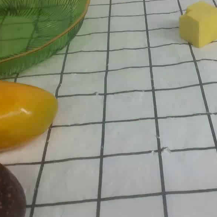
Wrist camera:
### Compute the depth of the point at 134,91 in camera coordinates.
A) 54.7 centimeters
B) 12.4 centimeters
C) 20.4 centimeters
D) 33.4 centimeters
D)

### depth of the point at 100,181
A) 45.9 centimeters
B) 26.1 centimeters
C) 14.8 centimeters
B)

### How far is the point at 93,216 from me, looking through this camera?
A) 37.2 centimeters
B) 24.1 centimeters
B)

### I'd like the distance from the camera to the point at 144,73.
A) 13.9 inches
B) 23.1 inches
A)

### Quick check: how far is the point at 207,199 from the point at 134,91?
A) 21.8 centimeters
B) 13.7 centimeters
B)

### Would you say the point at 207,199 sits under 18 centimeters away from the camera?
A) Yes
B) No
B)

